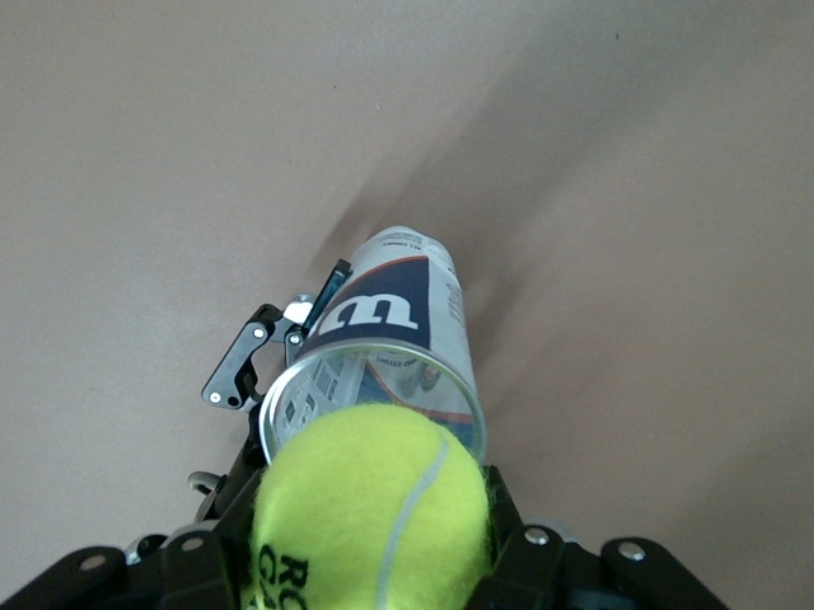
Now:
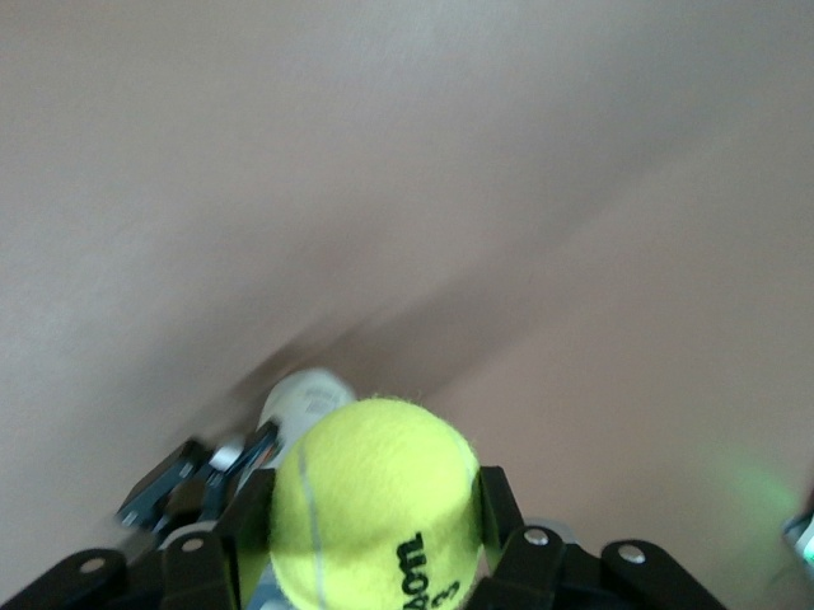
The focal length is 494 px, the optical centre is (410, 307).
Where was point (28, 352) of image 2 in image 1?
[111, 284]
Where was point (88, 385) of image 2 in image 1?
[173, 305]
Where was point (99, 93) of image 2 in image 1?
out of view
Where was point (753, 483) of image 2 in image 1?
out of view
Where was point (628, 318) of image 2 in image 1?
[768, 56]
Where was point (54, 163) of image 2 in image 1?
[64, 73]
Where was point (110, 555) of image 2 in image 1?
on the gripper
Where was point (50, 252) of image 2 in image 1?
[94, 173]
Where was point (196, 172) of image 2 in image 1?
[197, 35]
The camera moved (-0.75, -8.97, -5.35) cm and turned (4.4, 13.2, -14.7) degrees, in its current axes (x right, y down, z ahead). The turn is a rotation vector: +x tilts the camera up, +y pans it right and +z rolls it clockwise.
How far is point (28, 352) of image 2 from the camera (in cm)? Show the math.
Match in image 1: (111, 284)
Lens distortion: small
With the camera's turn undone = (111, 284) rotated by (-4.4, -13.2, 14.7) degrees = (-54, 216)
Shift in y = 216 − 352 = -136 px
Pixels from centre = 216 − 307 = -91 px
Depth = (focal length × move down − pixels from centre × move ahead) / shift = (494 × (-8.97) − (-91) × (-5.35)) / (-136) = (-4431.18 − 486.85) / (-136) = -4918.03 / (-136) = 36.2 cm
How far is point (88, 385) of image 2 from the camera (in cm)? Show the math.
Match in image 1: (173, 305)
Lens distortion: small
With the camera's turn undone = (173, 305) rotated by (-4.4, -13.2, 14.7) degrees = (19, 260)
Shift in y = 260 − 385 = -125 px
Pixels from centre = 260 − 307 = -47 px
Depth = (focal length × move down − pixels from centre × move ahead) / shift = (494 × (-8.97) − (-47) × (-5.35)) / (-125) = (-4431.18 − 251.45) / (-125) = -4682.63 / (-125) = 37.5 cm
